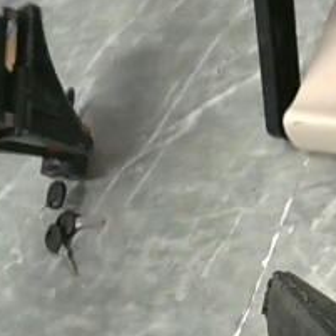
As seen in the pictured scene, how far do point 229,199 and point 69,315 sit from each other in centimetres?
15.3

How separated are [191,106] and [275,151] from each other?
9.8 cm

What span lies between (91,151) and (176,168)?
84mm

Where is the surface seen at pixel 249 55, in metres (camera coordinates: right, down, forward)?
(0.059, -0.081, 0.486)

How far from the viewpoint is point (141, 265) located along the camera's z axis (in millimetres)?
460

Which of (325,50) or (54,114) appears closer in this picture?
(325,50)

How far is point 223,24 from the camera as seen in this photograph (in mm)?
523

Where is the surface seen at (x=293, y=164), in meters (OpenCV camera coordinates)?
(0.077, -0.002, 0.413)

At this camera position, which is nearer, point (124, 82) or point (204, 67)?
point (204, 67)

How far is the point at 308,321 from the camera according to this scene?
0.373 ft

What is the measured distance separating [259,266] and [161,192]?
0.113 metres

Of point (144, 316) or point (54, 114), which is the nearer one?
point (144, 316)

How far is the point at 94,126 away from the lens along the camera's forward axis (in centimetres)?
57.4

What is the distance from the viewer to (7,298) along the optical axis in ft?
1.785

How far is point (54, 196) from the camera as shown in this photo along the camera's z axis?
0.552 meters

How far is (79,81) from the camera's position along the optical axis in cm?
62.7

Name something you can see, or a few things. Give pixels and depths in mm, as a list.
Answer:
- key [62,234]: 527 mm

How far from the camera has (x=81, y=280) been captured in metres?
0.493
